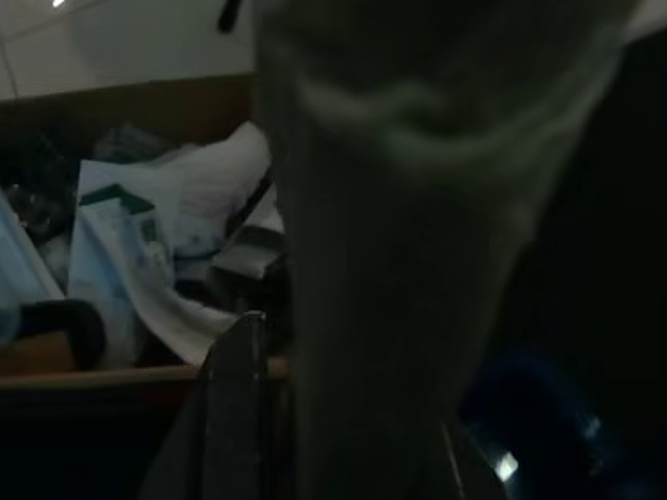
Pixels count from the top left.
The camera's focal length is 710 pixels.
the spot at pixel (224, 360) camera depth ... 3 inches
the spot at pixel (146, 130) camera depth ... 28 inches
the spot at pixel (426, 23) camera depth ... 2 inches
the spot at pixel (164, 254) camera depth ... 26 inches
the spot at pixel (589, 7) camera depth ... 2 inches
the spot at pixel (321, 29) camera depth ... 2 inches
